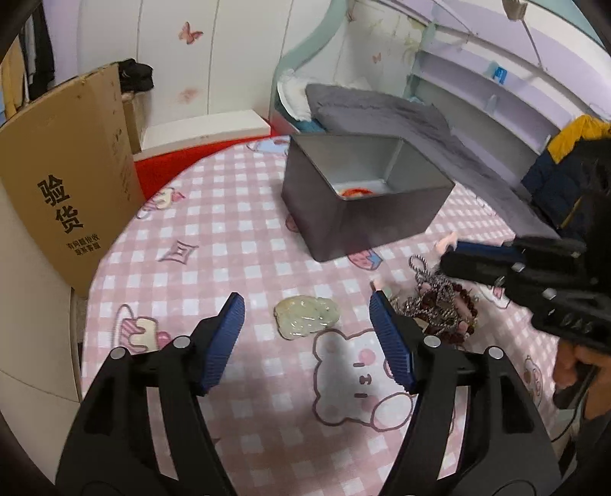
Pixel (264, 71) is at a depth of 42.5in.
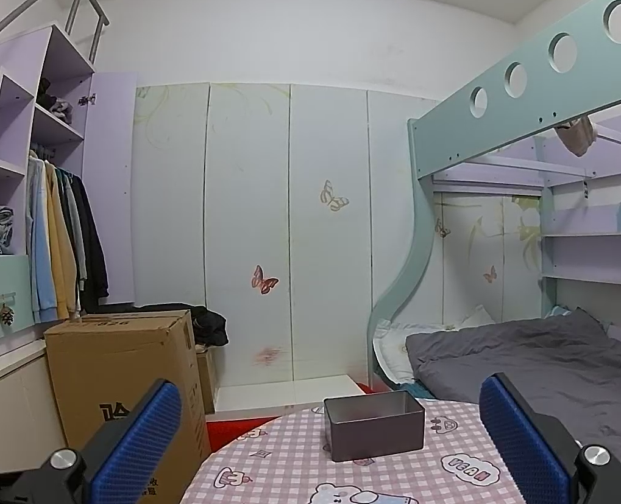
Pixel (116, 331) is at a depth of 36.5in.
